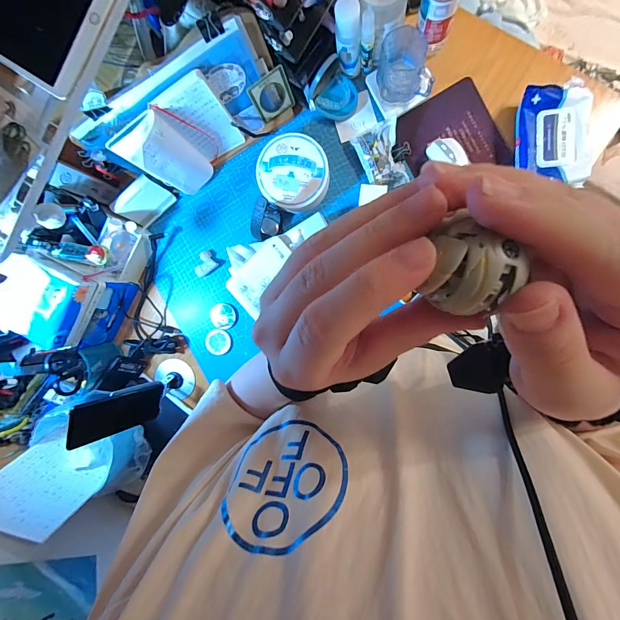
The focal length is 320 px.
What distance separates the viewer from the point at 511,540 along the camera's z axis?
0.18m

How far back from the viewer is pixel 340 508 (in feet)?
0.66

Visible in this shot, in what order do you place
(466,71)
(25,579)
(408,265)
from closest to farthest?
(408,265)
(25,579)
(466,71)

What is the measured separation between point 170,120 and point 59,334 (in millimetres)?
441

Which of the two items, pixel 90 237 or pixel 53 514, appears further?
pixel 90 237

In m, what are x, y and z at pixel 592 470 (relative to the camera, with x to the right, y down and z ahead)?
(0.211, 0.120, 0.226)

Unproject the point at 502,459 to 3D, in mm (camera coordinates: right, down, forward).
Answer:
(140, 108, 223)

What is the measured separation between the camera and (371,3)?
1.767ft

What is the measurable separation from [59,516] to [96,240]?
1.696 ft

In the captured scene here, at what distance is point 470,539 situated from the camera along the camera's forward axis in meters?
0.18

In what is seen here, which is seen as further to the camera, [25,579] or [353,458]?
[25,579]

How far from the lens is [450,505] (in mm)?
205

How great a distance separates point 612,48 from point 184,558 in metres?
1.41

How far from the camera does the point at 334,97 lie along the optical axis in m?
0.67

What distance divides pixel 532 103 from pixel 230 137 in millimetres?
577

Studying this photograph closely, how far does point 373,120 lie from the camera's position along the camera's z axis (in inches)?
26.33

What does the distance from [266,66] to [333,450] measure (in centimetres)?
63.7

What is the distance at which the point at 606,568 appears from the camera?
0.16 m

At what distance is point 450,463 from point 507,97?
732mm

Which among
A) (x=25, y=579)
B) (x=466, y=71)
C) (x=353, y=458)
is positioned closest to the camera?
(x=353, y=458)

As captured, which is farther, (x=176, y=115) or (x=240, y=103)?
(x=240, y=103)

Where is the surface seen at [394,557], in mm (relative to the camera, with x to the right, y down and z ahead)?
(48, 140, 174)

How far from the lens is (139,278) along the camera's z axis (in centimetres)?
74.9
